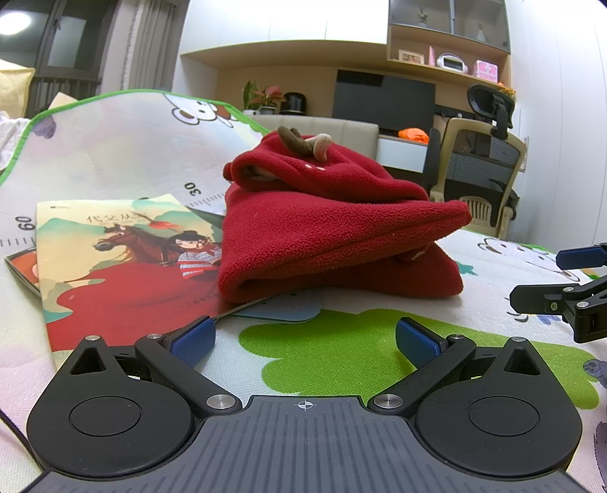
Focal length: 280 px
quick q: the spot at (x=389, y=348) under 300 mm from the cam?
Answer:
yes
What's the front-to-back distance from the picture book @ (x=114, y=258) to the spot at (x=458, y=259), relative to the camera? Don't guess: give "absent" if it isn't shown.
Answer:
143 mm
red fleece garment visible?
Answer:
yes
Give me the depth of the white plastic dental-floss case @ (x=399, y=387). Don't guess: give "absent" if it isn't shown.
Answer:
absent
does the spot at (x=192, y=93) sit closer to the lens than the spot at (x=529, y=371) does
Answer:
no
